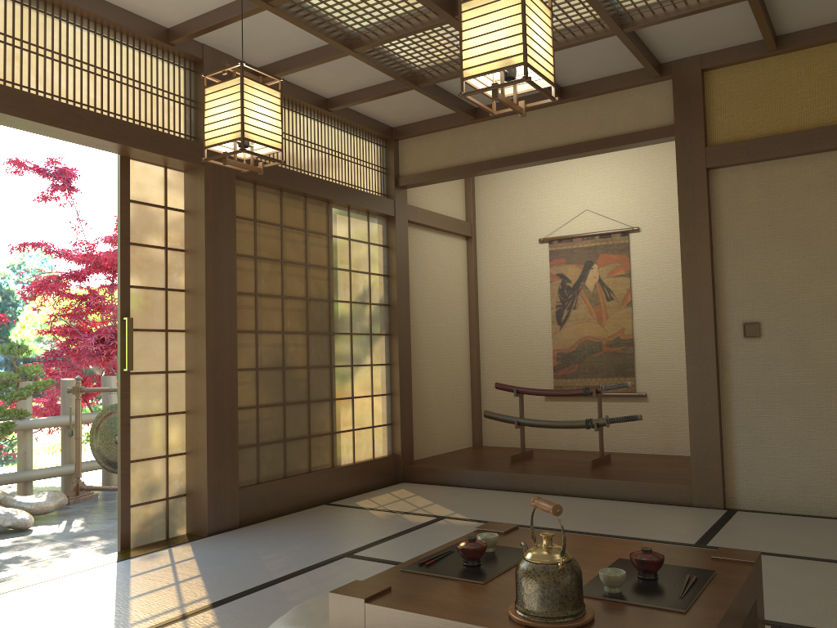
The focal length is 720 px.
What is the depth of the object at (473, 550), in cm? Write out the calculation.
Endpoints: (456, 548), (486, 548)
True span ≈ 9.8 cm
Span in the image = 486 - 456 = 30 px
Depth = focal length * true span / span in the image = 720 * 9.8 / 30 = 235.2 cm
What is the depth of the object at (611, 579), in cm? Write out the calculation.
Endpoints: (599, 575), (626, 575)
True span ≈ 7.7 cm
Span in the image = 626 - 599 = 27 px
Depth = focal length * true span / span in the image = 720 * 7.7 / 27 = 205.3 cm
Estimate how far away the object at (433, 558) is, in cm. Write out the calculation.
Endpoints: (420, 566), (449, 549)
True span ≈ 11.4 cm
Span in the image = sqrt((449 - 420)^2 + (566 - 549)^2) = 34 px
Depth = focal length * true span / span in the image = 720 * 11.4 / 34 = 241.4 cm
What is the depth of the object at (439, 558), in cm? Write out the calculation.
Endpoints: (424, 565), (452, 549)
True span ≈ 10.8 cm
Span in the image = sqrt((452 - 424)^2 + (565 - 549)^2) = 32 px
Depth = focal length * true span / span in the image = 720 * 10.8 / 32 = 243.0 cm
